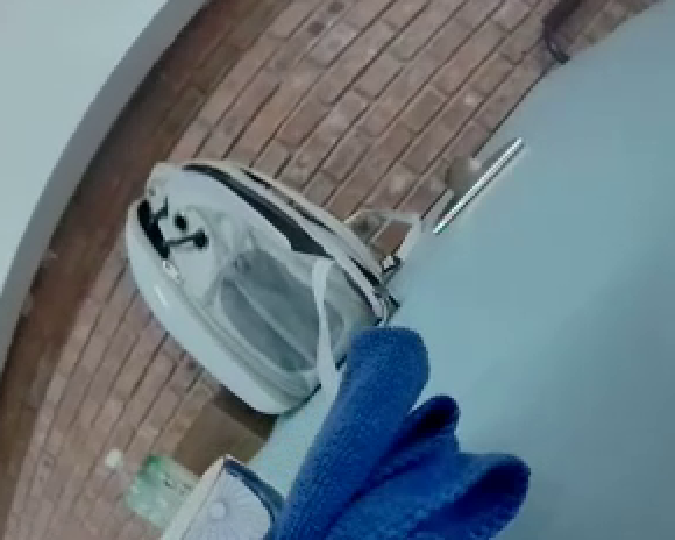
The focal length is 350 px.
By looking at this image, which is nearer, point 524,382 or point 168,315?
point 524,382

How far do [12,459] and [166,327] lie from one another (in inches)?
39.44

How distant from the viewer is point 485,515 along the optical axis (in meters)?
0.083

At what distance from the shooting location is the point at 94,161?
758 millimetres

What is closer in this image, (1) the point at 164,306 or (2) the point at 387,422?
(2) the point at 387,422

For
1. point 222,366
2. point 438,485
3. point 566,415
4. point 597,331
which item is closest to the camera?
point 438,485

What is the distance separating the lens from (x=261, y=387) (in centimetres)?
46.1

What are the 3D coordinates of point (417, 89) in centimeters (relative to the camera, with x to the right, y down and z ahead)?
(17.2, -39.9, 76.9)

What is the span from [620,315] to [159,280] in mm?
494

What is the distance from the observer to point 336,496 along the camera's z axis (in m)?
0.079

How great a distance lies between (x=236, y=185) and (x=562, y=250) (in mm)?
393

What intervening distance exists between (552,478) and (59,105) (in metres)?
0.933

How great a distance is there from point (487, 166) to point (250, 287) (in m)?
0.387

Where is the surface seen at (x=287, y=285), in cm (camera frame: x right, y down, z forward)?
(-6.0, 1.7, 42.9)

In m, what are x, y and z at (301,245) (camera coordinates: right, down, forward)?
(-0.043, -0.030, 0.437)

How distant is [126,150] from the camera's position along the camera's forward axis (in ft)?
2.497

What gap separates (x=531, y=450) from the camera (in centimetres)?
11.5

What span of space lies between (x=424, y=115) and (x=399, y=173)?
143 millimetres

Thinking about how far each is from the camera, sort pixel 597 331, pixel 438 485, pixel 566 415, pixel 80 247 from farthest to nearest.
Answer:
1. pixel 80 247
2. pixel 597 331
3. pixel 566 415
4. pixel 438 485

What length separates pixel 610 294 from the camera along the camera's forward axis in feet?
0.469

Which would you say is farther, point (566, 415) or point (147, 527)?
point (147, 527)

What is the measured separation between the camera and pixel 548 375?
14.1 centimetres

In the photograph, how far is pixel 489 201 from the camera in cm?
43.9
